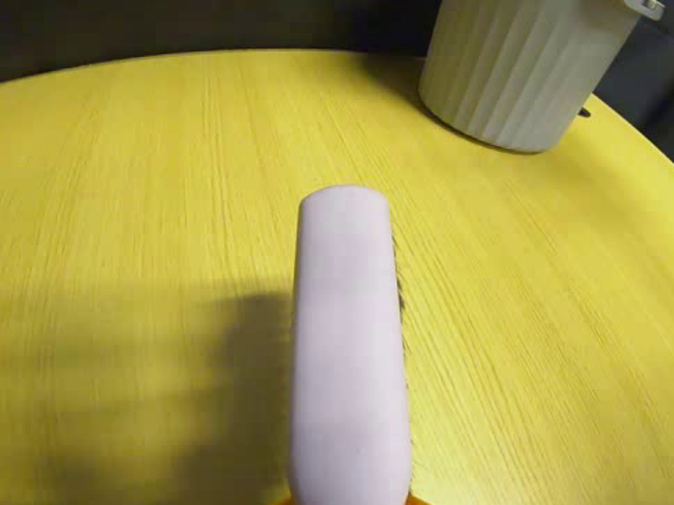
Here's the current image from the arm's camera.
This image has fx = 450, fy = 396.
The surface at (x=369, y=42) is at a depth of 54 centimetres.
Depth-wise, of the surface at (x=453, y=393) and the surface at (x=398, y=409), the nearer is the surface at (x=398, y=409).
The surface at (x=144, y=397) has a depth from the camera of 21 centimetres.
The distance from the camera to the surface at (x=561, y=234) is 36 centimetres.
Measured point to point, the surface at (x=398, y=409) and the surface at (x=561, y=234) are 32 centimetres apart.
